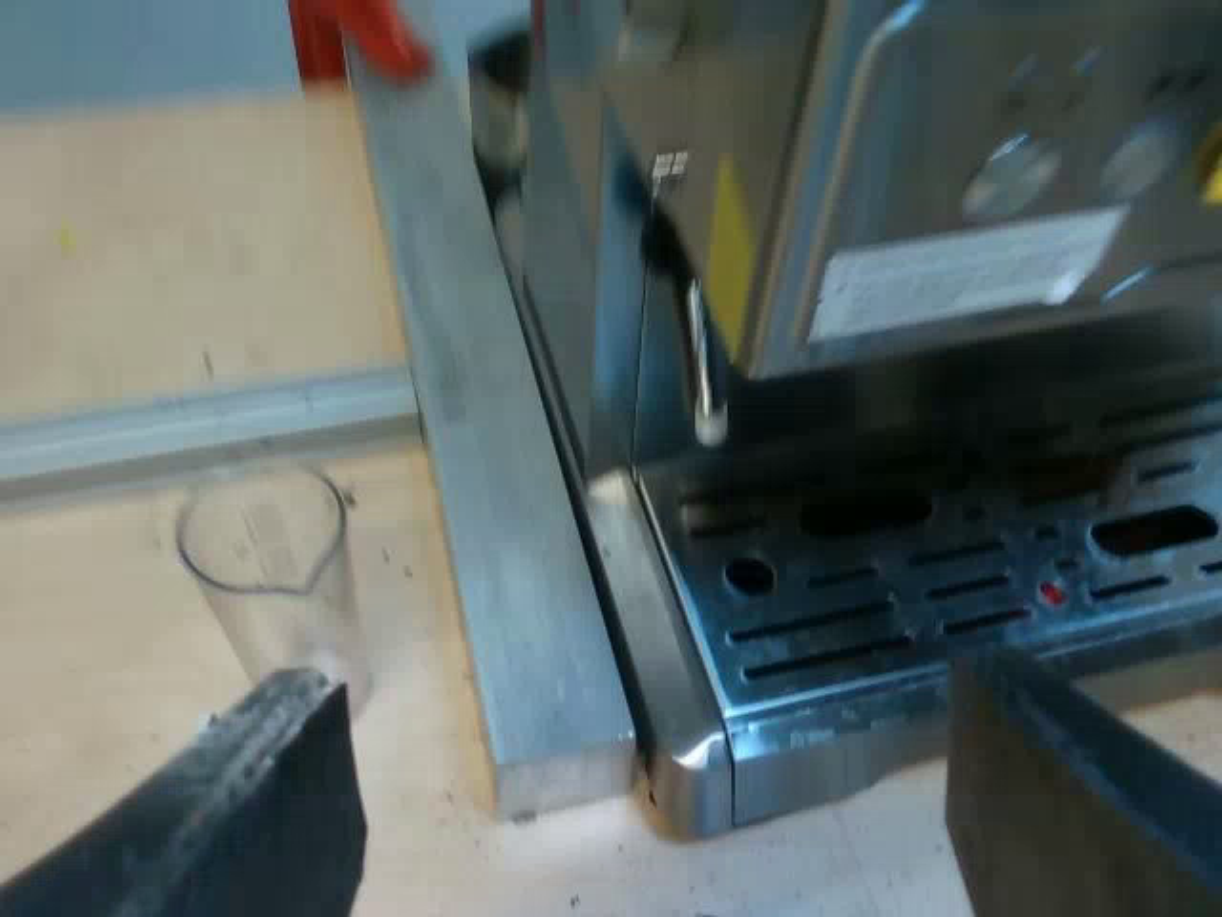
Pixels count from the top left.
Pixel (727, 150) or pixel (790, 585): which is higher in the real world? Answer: pixel (727, 150)
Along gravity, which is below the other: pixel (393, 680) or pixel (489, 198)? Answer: pixel (393, 680)
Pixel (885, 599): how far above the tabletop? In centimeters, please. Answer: 5.6
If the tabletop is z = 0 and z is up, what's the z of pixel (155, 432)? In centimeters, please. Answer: 2.2
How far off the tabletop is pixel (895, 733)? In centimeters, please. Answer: 4.7
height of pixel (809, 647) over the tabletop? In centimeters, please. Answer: 5.7
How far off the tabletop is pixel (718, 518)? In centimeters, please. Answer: 5.7
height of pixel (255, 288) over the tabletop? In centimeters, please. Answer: 0.0
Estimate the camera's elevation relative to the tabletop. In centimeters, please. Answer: 43.0
